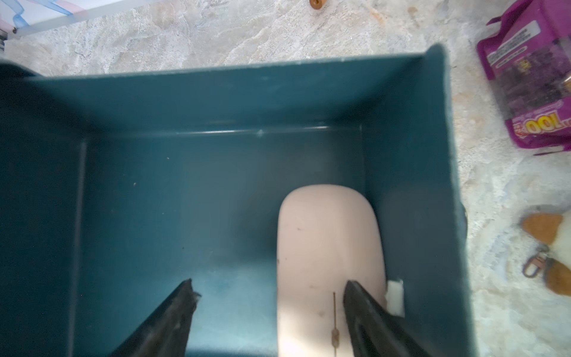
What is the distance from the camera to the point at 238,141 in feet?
0.455

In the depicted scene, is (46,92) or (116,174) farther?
(116,174)

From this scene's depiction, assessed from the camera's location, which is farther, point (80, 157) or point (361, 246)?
point (80, 157)

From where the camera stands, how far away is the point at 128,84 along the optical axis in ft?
0.288

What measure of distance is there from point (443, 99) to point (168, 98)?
115 millimetres

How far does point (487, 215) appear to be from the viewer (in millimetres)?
233

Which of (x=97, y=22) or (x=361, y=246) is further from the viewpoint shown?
(x=97, y=22)

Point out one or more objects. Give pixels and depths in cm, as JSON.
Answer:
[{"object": "pale pink mouse", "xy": [328, 246], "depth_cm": 11.0}, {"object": "open teal drawer", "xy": [216, 92], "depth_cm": 9.7}]

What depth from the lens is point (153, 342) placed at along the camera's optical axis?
6.4 centimetres

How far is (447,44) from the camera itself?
0.261m

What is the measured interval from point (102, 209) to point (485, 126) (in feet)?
1.301

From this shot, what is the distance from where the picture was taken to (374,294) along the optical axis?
4.20 inches

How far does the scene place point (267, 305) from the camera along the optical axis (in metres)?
0.126

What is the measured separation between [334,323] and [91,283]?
152 millimetres

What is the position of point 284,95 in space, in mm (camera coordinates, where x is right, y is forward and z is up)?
(6, 103, 40)

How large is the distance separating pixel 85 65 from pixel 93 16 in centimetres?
9.7

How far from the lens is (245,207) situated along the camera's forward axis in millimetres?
134

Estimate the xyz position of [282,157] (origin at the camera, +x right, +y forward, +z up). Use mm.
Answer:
(7, 137, 13)
